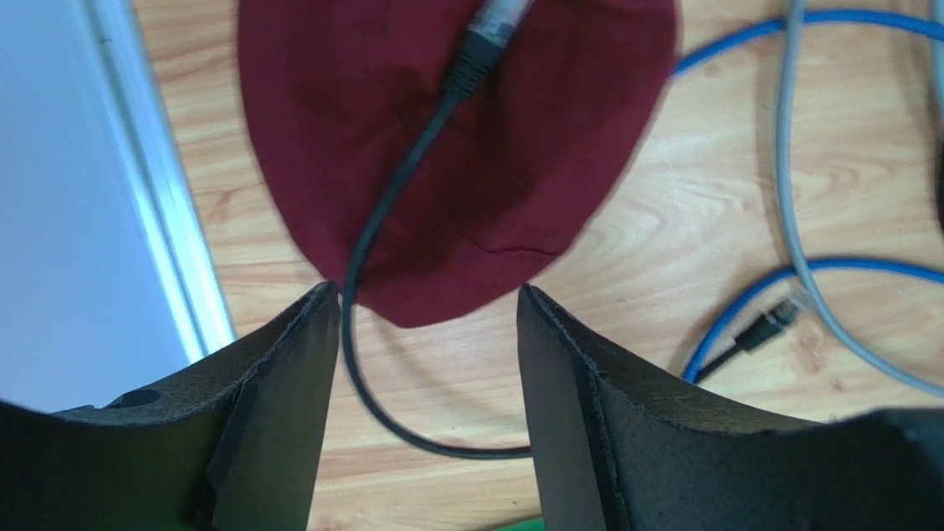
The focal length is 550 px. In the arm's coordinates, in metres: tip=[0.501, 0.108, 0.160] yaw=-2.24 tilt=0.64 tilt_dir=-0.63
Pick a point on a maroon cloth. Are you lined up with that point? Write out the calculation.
Maroon cloth: pixel (415, 114)
Where the gripper would land if it went straight down: (438, 205)
Error right in the picture ≈ -0.009 m
Error up in the picture ≈ 0.048 m
Picture right, in the arm's axes = (cos(yaw), sin(yaw)) = (cos(-2.24), sin(-2.24)) = (-0.620, -0.784)
Picture up, in the arm's axes = (-sin(yaw), cos(yaw)) = (0.784, -0.620)
Move = error right × picture right + error up × picture up = -0.009 × (-0.620, -0.784) + 0.048 × (0.784, -0.620) = (0.043, -0.023) m
New position = tip + move = (0.501, 0.108) + (0.043, -0.023) = (0.544, 0.085) m
Length of the move = √(0.043² + (-0.023)²) = 0.049 m
Lined up (within 0.02 m)? 0.049 ≥ 0.02, so no
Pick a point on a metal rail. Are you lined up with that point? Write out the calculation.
Metal rail: pixel (144, 165)
Where the gripper would land if it went straight down: (438, 205)
Error right in the picture ≈ -0.151 m
Error up in the picture ≈ 0.021 m
Picture right, in the arm's axes = (cos(yaw), sin(yaw)) = (cos(-2.24), sin(-2.24)) = (-0.620, -0.784)
Picture up, in the arm's axes = (-sin(yaw), cos(yaw)) = (0.784, -0.620)
Move = error right × picture right + error up × picture up = -0.151 × (-0.620, -0.784) + 0.021 × (0.784, -0.620) = (0.110, 0.105) m
New position = tip + move = (0.501, 0.108) + (0.110, 0.105) = (0.611, 0.213) m
Length of the move = √(0.110² + 0.105²) = 0.152 m
Lined up (within 0.02 m)? 0.152 ≥ 0.02, so no
